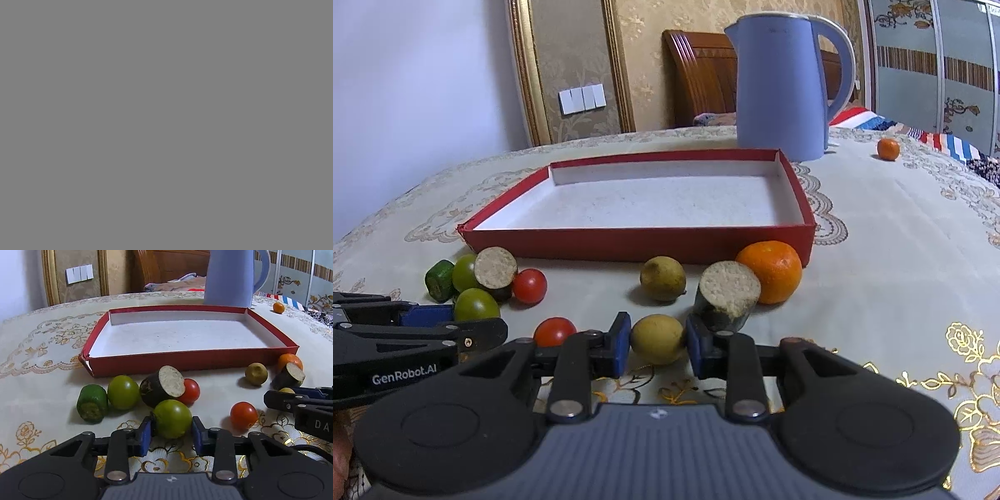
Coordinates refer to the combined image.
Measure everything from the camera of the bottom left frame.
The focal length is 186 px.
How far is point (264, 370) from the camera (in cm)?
21.3
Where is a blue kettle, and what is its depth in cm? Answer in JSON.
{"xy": [230, 269], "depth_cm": 42.7}
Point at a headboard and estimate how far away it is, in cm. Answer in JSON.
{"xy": [168, 259], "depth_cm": 131.6}
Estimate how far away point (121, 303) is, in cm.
53.1
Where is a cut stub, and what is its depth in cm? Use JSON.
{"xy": [172, 384], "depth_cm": 17.2}
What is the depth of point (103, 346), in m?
0.29
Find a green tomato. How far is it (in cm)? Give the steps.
Location: (172, 418)
Edges: (169, 399), (177, 438)
Span in pixels = sqrt((177 - 169)^2 + (438 - 399)^2) = 40 px
True span ≈ 3.2 cm
Distance = focal length * true span / span in pixels = 186 * 3.2 / 40 = 14.9 cm
